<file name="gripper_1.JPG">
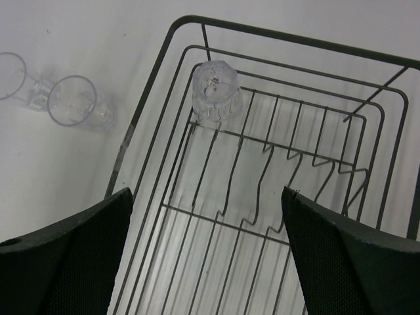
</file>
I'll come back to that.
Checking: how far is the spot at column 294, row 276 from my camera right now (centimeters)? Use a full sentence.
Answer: The distance from the camera to the spot at column 294, row 276 is 30.4 centimetres.
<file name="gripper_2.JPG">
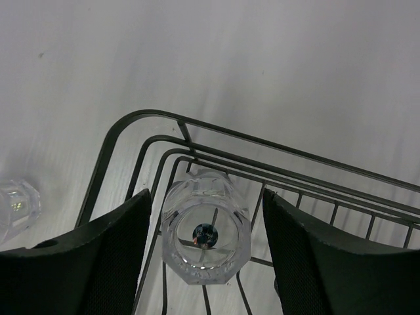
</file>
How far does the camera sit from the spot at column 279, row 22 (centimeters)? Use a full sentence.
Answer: The range from the camera to the spot at column 279, row 22 is 21.8 centimetres.
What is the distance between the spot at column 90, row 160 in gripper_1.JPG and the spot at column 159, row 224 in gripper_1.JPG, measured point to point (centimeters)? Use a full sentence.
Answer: From the spot at column 90, row 160 in gripper_1.JPG to the spot at column 159, row 224 in gripper_1.JPG it is 13.3 centimetres.
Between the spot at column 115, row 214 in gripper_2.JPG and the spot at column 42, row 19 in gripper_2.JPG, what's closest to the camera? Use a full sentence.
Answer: Between the spot at column 115, row 214 in gripper_2.JPG and the spot at column 42, row 19 in gripper_2.JPG, the one closer to the camera is the spot at column 115, row 214 in gripper_2.JPG.
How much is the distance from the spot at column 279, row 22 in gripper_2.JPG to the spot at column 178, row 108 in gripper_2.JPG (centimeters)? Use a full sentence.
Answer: The straight-line distance between the spot at column 279, row 22 in gripper_2.JPG and the spot at column 178, row 108 in gripper_2.JPG is 11.4 centimetres.
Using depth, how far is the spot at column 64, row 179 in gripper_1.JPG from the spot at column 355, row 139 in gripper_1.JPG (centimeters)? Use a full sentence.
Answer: The spot at column 355, row 139 in gripper_1.JPG lies at a distance from the spot at column 64, row 179 in gripper_1.JPG of about 39.6 centimetres.
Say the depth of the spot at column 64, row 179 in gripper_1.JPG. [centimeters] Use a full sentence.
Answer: The spot at column 64, row 179 in gripper_1.JPG lies at roughly 35.9 centimetres from the camera.
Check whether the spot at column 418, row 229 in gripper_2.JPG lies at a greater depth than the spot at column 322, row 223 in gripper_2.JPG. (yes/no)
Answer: yes
